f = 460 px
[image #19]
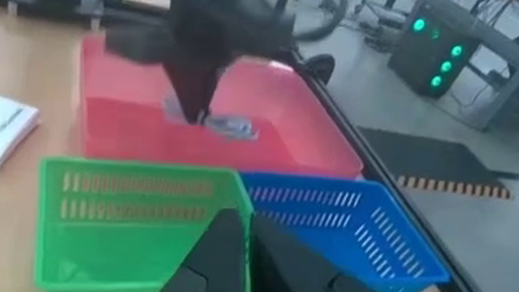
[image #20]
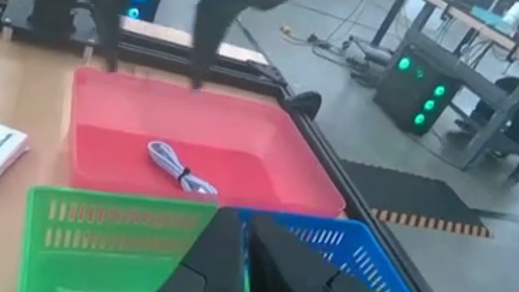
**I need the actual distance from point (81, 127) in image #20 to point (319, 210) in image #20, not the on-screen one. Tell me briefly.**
Straight line: 0.27 meters.

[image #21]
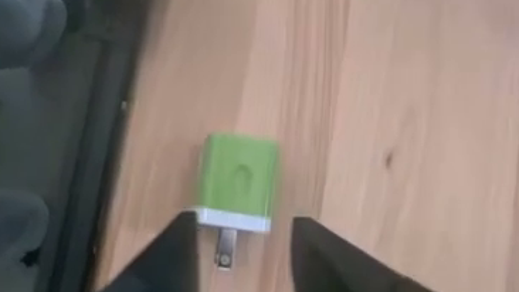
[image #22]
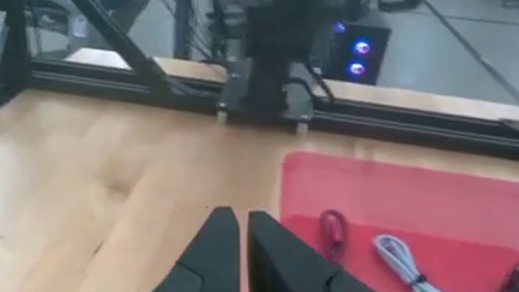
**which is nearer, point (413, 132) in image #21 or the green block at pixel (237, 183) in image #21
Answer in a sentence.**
Pretty sure it's the green block at pixel (237, 183) in image #21.

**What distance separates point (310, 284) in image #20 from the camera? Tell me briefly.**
Roughly 0.07 meters from the viewpoint.

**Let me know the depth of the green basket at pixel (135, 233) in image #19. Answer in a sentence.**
The green basket at pixel (135, 233) in image #19 sits about 0.36 meters away.

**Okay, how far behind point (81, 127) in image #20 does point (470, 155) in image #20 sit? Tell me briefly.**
Around 3.17 meters deeper.

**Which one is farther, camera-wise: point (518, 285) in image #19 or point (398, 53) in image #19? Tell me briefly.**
Farther: point (398, 53) in image #19

